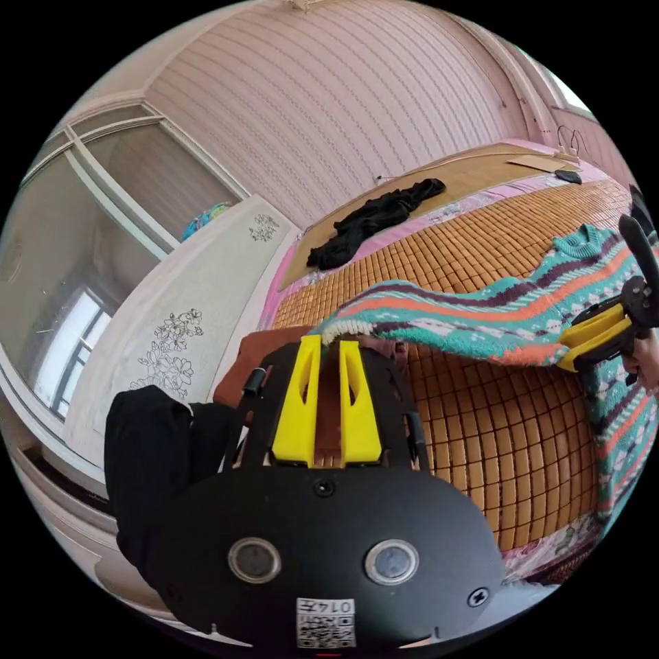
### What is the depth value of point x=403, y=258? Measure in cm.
67.0 centimetres

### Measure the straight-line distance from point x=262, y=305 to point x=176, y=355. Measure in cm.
60.8 centimetres

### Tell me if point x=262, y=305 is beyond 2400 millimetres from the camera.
no

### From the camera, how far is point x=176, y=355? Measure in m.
0.657 metres

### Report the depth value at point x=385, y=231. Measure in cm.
87.2 centimetres

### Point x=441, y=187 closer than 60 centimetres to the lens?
no

